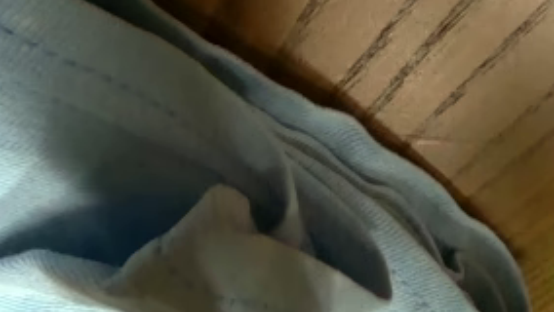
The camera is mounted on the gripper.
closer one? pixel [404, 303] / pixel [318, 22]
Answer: pixel [318, 22]
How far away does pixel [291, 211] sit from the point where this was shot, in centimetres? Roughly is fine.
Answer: 11
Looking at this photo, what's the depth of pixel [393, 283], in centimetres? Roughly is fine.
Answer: 12
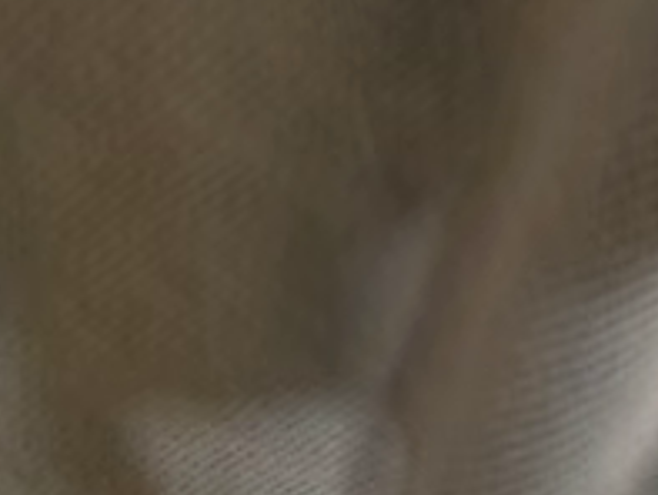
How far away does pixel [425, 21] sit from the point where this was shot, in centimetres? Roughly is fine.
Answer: 6
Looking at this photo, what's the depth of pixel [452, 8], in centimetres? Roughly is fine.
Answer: 6
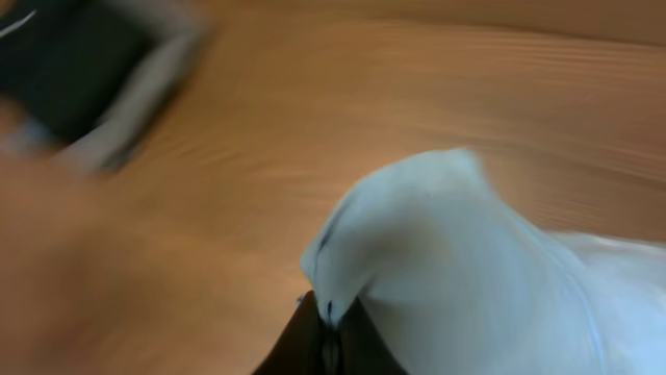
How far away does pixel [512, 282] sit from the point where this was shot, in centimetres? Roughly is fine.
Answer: 38
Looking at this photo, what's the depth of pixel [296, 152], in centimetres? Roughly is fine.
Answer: 46
